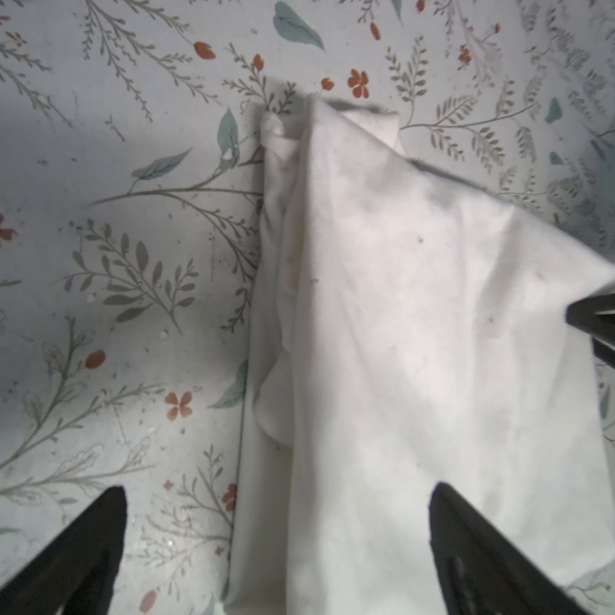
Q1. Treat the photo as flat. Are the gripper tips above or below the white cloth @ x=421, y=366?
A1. below

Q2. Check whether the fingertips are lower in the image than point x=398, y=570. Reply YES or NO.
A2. NO

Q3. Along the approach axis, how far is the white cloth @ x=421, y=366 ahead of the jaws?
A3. 8.1 centimetres

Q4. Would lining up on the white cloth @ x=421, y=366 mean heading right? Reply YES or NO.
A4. YES

